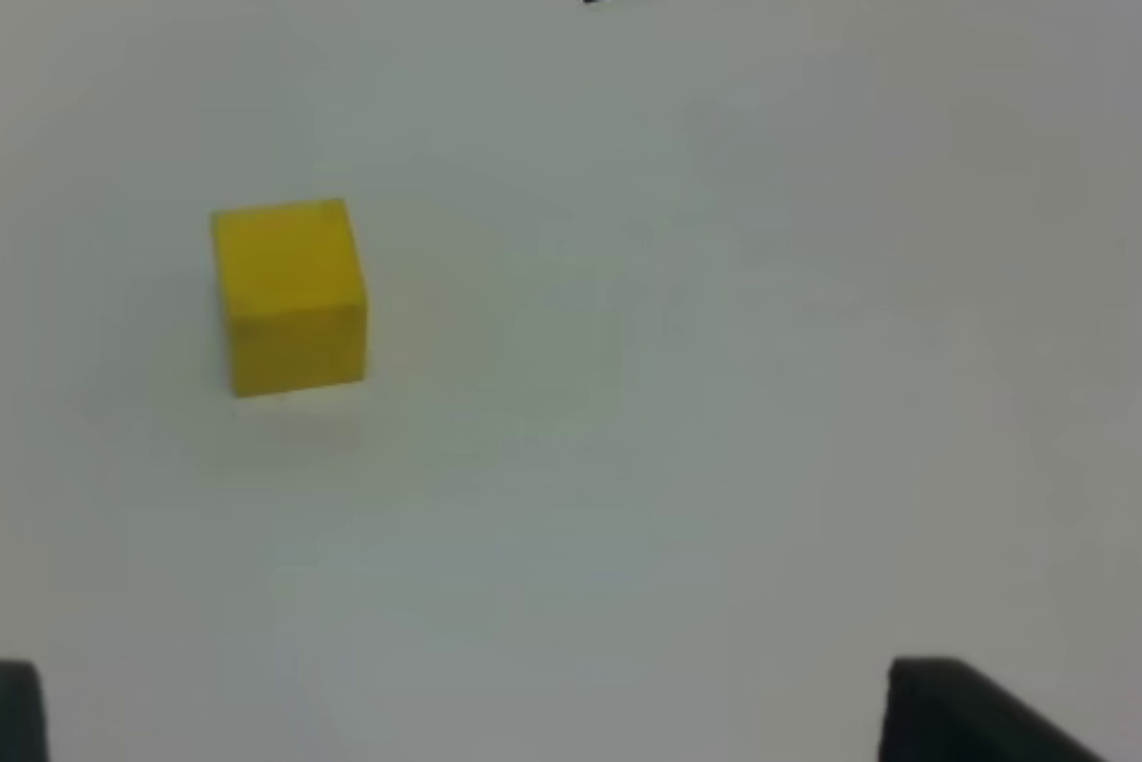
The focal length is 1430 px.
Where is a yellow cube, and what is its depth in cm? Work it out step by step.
Pixel: (287, 257)
Opposite edges: (282, 206), (304, 386)
Apparent size = sqrt((304 - 282)^2 + (386 - 206)^2) = 181 px
Physical size ≈ 5.4 cm
Distance from the camera = focal length * physical size / apparent size = 1430 * 5.4 / 181 = 42.7 cm
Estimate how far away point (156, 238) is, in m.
0.469
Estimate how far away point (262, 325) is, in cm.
40.1
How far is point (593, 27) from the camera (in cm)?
53.8
